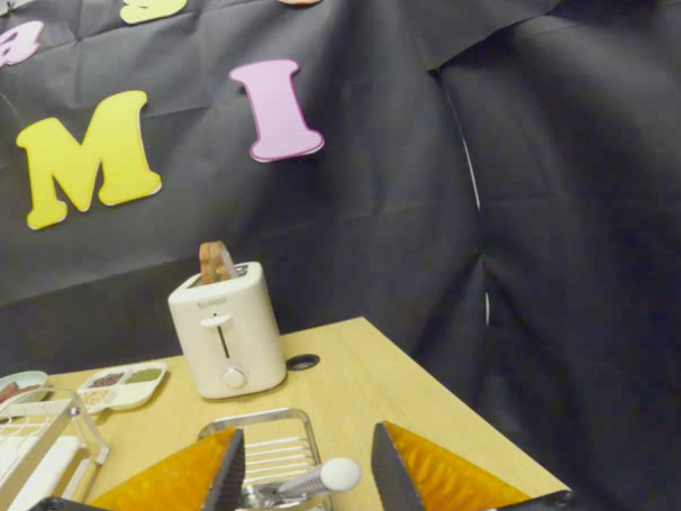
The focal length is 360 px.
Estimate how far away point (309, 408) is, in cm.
36.8
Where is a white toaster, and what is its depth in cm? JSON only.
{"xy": [227, 331], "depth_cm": 40.0}
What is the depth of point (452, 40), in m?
0.581
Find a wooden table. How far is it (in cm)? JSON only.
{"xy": [365, 359], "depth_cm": 45.9}
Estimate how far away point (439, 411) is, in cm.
30.5
